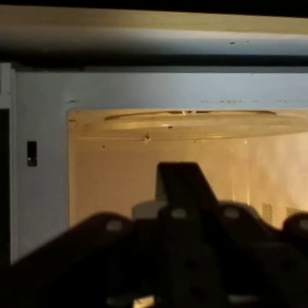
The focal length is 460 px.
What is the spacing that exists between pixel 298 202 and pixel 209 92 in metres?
0.29

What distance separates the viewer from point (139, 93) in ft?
1.41

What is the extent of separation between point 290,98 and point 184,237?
0.38m

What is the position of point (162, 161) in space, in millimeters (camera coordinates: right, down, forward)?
(11, 11, 749)

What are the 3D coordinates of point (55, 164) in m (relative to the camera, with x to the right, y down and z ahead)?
(-0.089, 0.010, 0.409)

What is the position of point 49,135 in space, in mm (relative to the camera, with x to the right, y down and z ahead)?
(-95, -17, 410)

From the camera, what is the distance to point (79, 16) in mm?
366

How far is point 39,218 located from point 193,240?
312 millimetres

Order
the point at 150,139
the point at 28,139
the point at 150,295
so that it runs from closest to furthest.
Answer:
the point at 150,295 < the point at 28,139 < the point at 150,139

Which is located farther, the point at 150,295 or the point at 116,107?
the point at 116,107

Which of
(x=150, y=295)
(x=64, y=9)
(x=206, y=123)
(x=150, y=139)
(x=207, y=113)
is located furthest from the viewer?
(x=150, y=139)

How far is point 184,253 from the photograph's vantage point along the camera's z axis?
10.4cm

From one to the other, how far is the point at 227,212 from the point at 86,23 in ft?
0.90

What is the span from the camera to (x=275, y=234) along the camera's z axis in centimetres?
12.9

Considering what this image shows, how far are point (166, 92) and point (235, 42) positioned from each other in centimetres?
7.7

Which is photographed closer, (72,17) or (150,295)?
(150,295)

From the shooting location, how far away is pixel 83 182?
0.71m

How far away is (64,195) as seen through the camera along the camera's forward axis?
40.9cm

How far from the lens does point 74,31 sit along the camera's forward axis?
372mm

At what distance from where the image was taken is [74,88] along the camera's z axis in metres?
0.41

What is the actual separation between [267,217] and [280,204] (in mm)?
42

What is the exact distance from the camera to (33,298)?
0.09 m

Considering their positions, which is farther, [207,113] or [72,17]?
[207,113]
